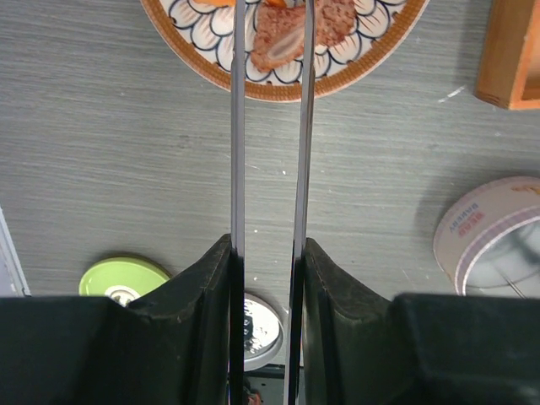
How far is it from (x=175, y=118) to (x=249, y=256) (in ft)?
0.543

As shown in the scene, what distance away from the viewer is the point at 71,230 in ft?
1.169

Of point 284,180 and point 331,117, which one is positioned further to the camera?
point 284,180

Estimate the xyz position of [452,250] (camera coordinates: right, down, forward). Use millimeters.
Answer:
(175, 45, 316)

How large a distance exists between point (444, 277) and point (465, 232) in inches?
3.72

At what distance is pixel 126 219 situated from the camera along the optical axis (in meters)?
0.348

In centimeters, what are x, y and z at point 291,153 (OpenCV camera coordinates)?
(2.0, -4.7, 31.0)

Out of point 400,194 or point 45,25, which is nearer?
point 45,25

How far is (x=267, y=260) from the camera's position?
37.0cm

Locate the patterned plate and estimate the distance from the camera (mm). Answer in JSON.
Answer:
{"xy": [253, 80], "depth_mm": 252}

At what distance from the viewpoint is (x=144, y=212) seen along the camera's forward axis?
0.343 meters

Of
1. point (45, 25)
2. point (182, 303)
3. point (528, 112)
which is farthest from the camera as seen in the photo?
point (528, 112)

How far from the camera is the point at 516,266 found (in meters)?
0.365

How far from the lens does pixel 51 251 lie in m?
0.371

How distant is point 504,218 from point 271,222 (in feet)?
0.686

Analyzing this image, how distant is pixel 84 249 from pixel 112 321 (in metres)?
0.384

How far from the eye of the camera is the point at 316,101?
0.287 metres

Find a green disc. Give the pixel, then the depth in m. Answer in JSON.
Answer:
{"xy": [122, 277], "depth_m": 0.367}

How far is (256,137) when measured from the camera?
303mm
